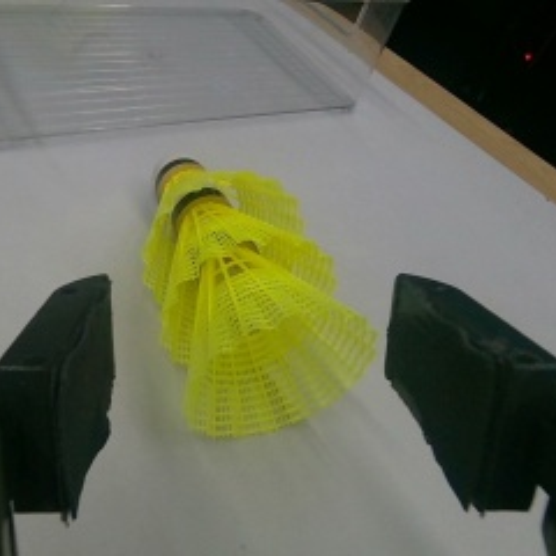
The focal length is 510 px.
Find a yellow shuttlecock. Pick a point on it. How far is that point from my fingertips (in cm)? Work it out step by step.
Where the fingertips would meet: at (247, 307), depth ~ 11.2 cm
Yellow shuttlecock: at (272, 344), depth ~ 19.5 cm
Ahead = object depth - fingertip depth = 19.5 - 11.2 = 8.3 cm
Right of the fingertips ~ 1.6 cm
Down from the fingertips ~ 1.9 cm
Distance = sqrt(ahead**2 + right**2 + down**2) = sqrt(8.3**2 + 1.6**2 + 1.9**2) = 8.7 cm
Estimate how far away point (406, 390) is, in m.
0.093
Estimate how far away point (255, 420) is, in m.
0.183
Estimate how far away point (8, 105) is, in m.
0.275
